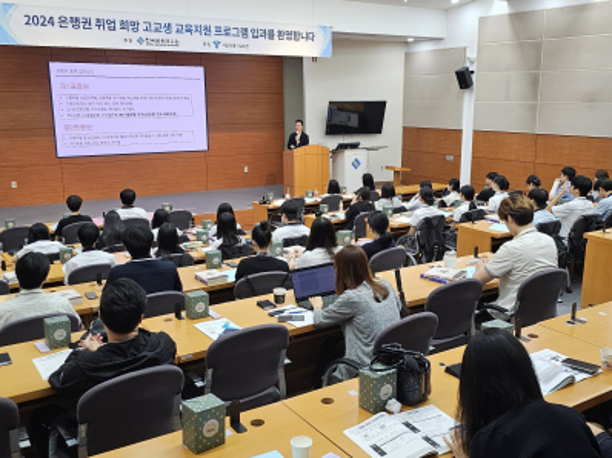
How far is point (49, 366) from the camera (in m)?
3.189
